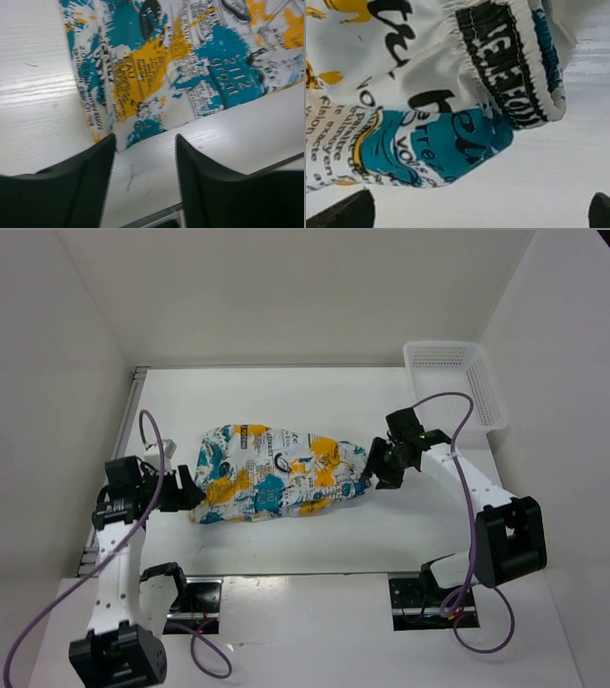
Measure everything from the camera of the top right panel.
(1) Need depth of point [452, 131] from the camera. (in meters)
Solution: Roughly 0.158 meters from the viewpoint.
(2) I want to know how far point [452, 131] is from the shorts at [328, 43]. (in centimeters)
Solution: It's about 5.1 centimeters.
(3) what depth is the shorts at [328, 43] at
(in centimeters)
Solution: Looks like 15.7 centimeters.
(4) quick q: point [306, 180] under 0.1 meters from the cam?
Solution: no
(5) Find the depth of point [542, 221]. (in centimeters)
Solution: About 25.9 centimeters from the camera.
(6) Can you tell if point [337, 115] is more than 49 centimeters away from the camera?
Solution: no
